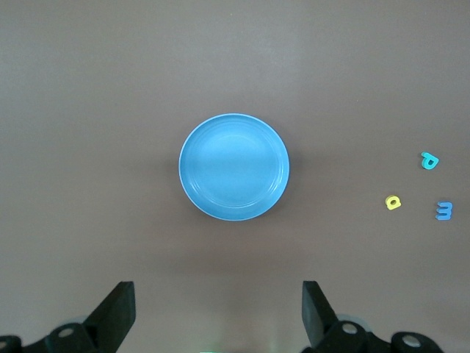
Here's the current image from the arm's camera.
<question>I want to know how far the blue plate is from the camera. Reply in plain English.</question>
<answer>Roughly 20.7in from the viewpoint.</answer>
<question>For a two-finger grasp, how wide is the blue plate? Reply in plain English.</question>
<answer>About 7.8in.</answer>
